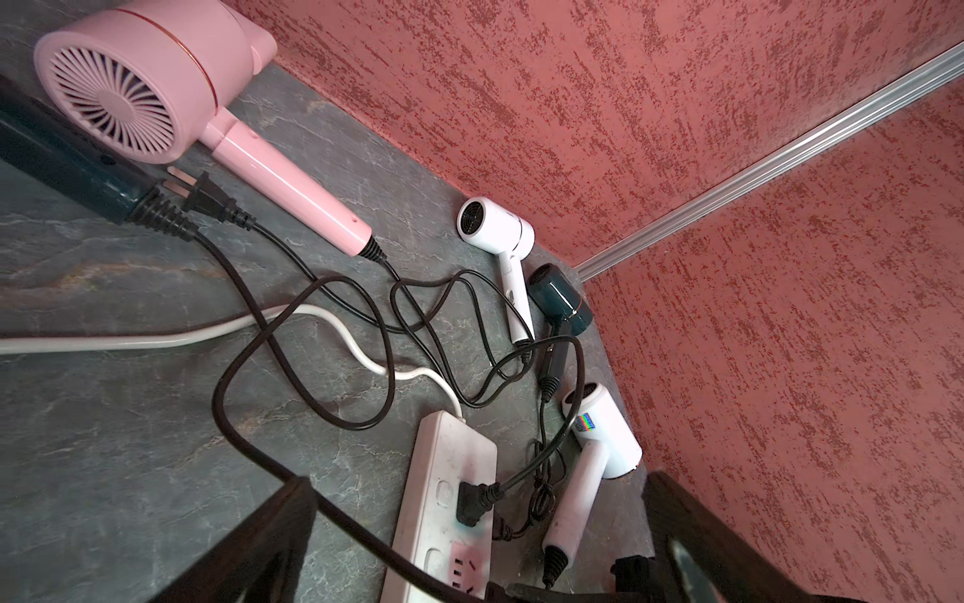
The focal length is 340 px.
jaw alignment to the black plug at (206, 199)	Left 184 mm, up 41 mm.
claw tip to the power strip distance	191 mm.
side shift to align with the smooth pink plastic blow dryer	Left 185 mm.
forward distance from the jaw tips along the gripper's pointing direction to the black plug at (206, 199)	170 mm.
gripper advance needed to reach the smooth pink plastic blow dryer	159 mm.
EE vertical move in image to aim at the smooth pink plastic blow dryer	Up.
